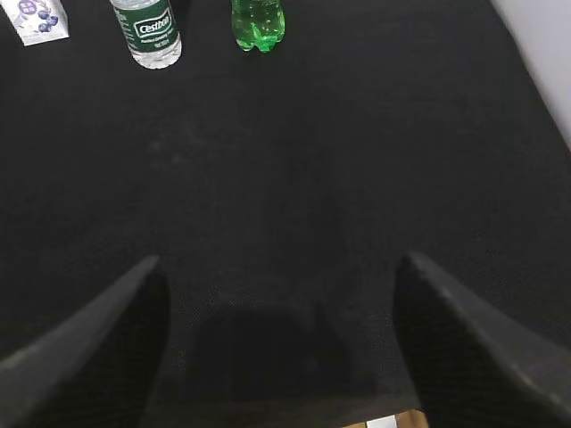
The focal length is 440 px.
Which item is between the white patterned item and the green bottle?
The clear bottle with a green label
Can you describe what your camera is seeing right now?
A mostly empty black surface with a clear bottle with a green label, a green bottle and a white patterned item along the far edge, and two blurry dark gripper fingers in the foreground.
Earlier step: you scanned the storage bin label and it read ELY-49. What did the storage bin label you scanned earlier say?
The storage bin label read ELY-49.
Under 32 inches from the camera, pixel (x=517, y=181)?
Yes.
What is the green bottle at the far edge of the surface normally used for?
Holding a drink
